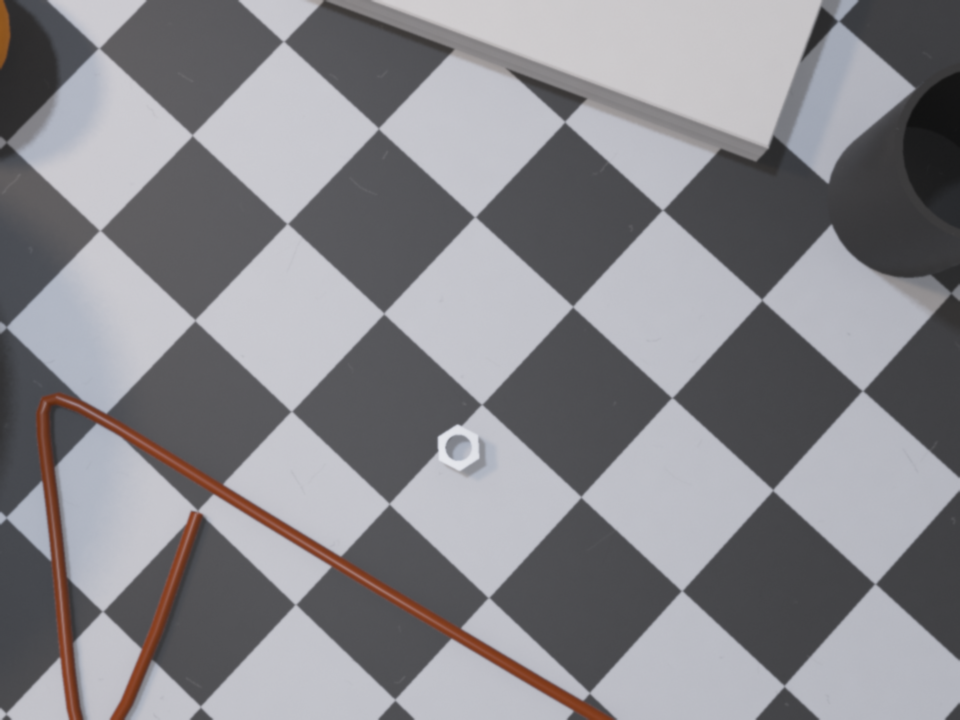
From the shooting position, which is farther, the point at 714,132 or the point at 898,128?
the point at 714,132

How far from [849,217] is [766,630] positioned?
169 mm

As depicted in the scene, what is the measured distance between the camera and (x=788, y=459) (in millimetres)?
447

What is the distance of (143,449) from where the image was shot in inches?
17.49

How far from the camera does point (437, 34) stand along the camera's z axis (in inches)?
17.81

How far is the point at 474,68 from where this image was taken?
0.462m

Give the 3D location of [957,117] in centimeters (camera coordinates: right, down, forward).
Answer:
(19.0, -9.6, 43.3)

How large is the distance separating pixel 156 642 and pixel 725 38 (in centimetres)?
33.4

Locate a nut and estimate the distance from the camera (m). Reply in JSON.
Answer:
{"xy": [444, 441], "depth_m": 0.440}

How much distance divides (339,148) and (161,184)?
7.6 centimetres

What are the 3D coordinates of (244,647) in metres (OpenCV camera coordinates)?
(-0.095, 0.117, 0.442)

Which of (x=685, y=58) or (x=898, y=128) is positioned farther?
(x=685, y=58)

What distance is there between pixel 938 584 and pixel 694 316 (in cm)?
14.6

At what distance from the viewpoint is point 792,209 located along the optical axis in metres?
0.456

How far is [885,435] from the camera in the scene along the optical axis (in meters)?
0.448

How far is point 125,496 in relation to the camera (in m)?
0.447

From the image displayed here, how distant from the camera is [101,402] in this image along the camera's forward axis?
451mm
